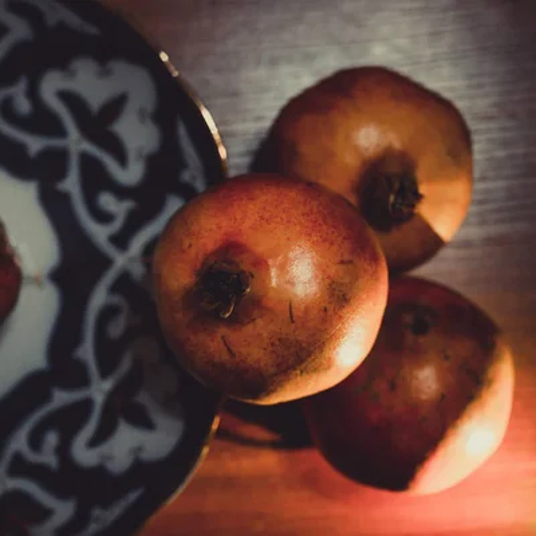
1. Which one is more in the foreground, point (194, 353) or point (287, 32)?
That would be point (194, 353).
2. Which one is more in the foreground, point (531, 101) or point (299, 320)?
That would be point (299, 320).
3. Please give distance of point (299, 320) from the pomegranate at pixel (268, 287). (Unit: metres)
That's roughly 0.018 meters.
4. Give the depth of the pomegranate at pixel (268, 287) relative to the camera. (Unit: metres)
That's 0.357 meters.
